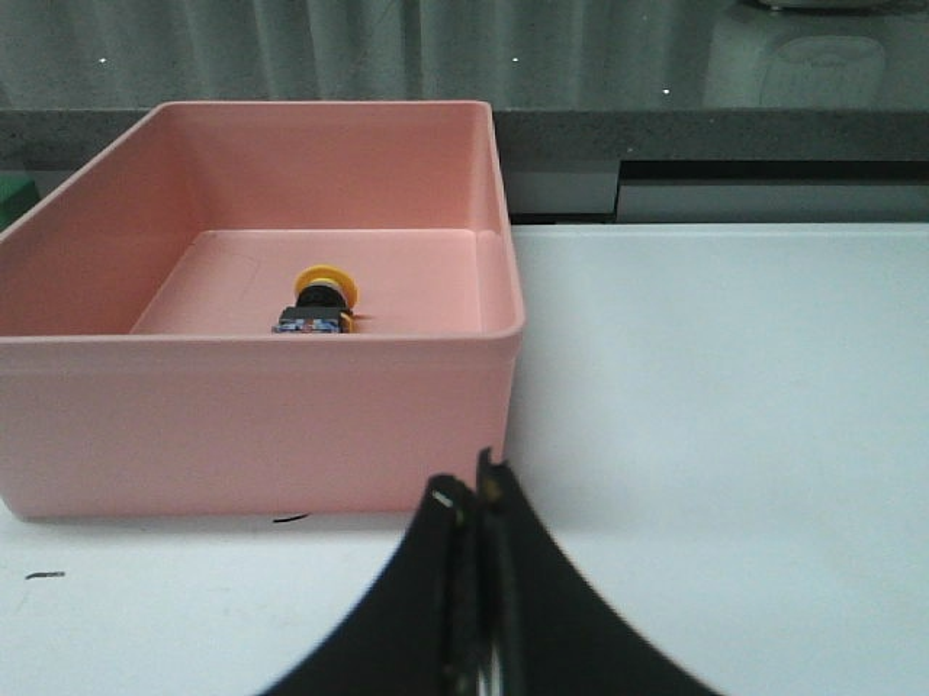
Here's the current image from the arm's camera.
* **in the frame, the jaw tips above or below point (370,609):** Above.
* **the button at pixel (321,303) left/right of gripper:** Left.
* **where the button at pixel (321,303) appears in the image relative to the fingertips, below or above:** Above.
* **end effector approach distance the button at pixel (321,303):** 30.3 centimeters.
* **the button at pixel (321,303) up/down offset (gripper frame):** Down 6.2 centimeters.
